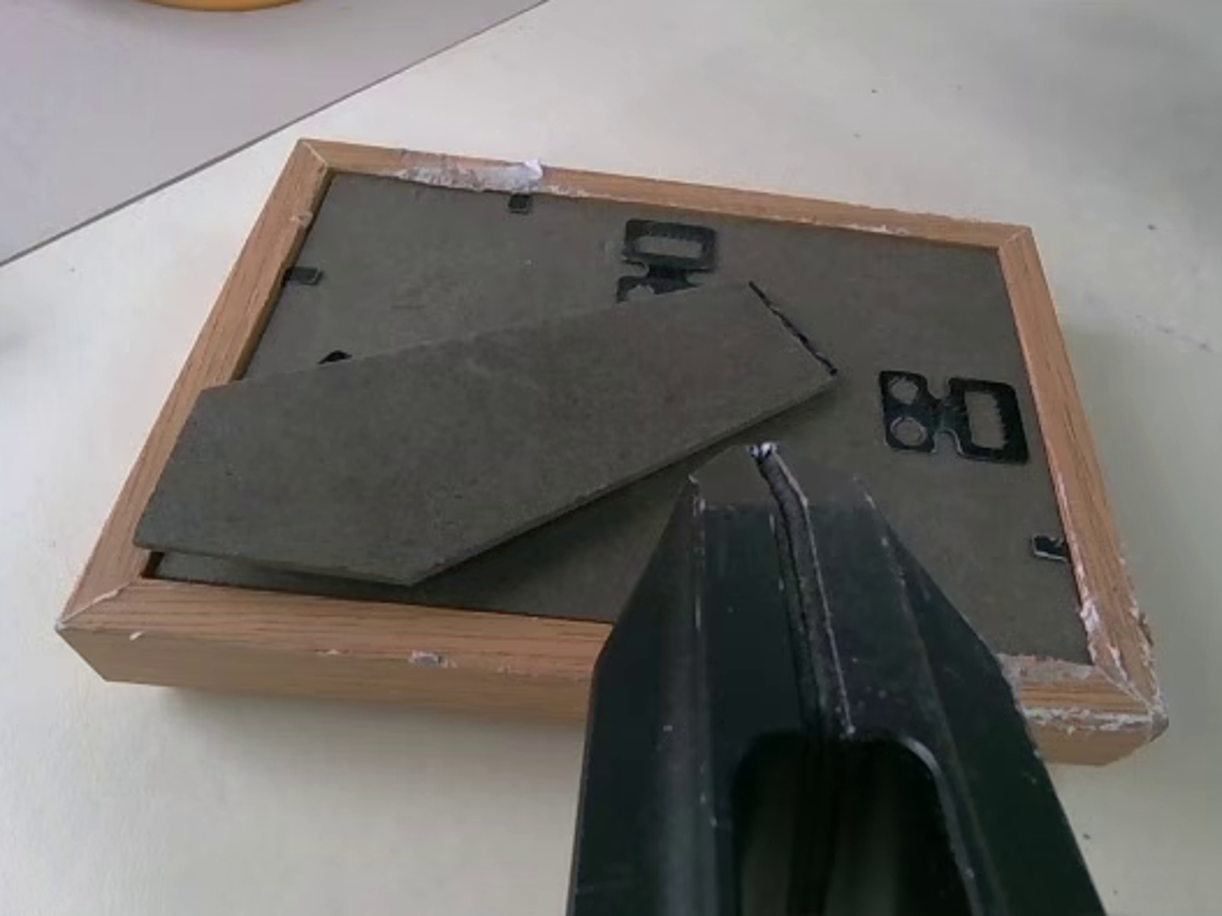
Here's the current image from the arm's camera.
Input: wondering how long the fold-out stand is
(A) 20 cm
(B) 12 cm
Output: (B)
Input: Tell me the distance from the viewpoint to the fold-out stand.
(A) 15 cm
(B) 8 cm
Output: (A)
